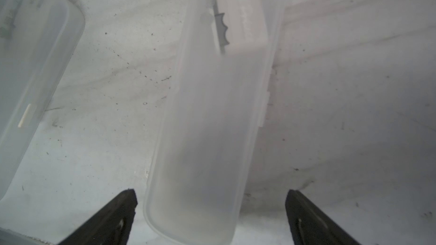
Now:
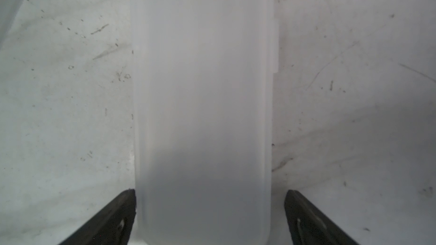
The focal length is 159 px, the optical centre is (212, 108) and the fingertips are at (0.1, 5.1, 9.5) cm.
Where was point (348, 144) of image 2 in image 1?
[358, 172]
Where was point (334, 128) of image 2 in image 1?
[345, 159]
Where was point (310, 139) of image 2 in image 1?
[327, 166]
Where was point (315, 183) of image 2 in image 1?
[332, 203]
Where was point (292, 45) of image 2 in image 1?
[310, 94]
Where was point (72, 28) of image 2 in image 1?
[148, 76]
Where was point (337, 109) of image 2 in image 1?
[348, 144]
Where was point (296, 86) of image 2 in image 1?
[315, 124]
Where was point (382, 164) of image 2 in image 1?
[387, 191]
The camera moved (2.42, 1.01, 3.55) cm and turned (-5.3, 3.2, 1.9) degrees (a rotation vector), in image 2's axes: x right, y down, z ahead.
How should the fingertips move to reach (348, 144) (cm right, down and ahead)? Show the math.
In image 1: (358, 172)
Lens distortion: small
Corrected for the turn = (358, 172) rotated by (5.3, -3.2, -1.9) degrees = (340, 149)
Disparity in x = 340 - 348 = -8 px, too small to triangulate
Depth: about 9.4 cm
Right of the camera: about 8.1 cm
Down from the camera: about 1.9 cm
From the fingertips = (right, down, depth) - fingertips = (8.1, 1.9, 9.4) - (0.1, 5.1, 9.5) = (8.0, -3.2, -0.1) cm
Between the fingers? no
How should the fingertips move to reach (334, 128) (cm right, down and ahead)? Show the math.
In image 1: (345, 159)
Lens distortion: small
Corrected for the turn = (345, 159) rotated by (5.3, -3.2, -1.9) degrees = (329, 137)
Disparity in y = 137 - 128 = 9 px, too small to triangulate
Depth: about 9.4 cm
Right of the camera = (x - centre x) * depth / focal length = (334 - 212) * 9.4 / 159 = 7.2 cm
Down from the camera = (y - centre y) * depth / focal length = (128 - 108) * 9.4 / 159 = 1.2 cm
From the fingertips = (right, down, depth) - fingertips = (7.2, 1.2, 9.4) - (0.1, 5.1, 9.5) = (7.1, -3.9, -0.1) cm
Between the fingers? no
